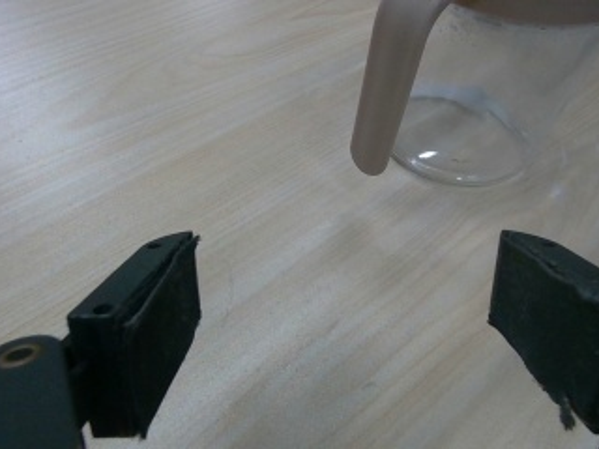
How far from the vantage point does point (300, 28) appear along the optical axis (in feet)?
0.877

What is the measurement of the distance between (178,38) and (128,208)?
0.449 feet

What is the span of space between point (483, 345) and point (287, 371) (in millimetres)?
70

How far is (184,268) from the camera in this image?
91mm

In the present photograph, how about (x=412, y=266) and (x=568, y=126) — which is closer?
(x=412, y=266)

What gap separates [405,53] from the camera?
0.121 m

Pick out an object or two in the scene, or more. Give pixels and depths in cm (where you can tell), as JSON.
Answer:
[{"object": "beige handle", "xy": [390, 85], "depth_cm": 13.0}, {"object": "clear jug", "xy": [482, 113]}]

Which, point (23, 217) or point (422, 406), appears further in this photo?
point (23, 217)

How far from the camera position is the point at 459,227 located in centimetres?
17.1

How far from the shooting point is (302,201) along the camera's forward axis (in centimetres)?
17.9

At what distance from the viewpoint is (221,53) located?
248mm

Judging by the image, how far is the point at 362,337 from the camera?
0.142 metres

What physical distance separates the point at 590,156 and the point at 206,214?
0.625 feet

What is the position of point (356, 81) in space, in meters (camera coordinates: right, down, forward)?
(0.033, -0.082, 0.232)

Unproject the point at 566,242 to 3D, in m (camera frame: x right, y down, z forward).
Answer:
(0.113, 0.008, 0.167)

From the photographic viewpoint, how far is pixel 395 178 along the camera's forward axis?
188 millimetres

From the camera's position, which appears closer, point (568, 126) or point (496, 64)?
point (496, 64)

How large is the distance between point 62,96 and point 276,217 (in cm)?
14.2
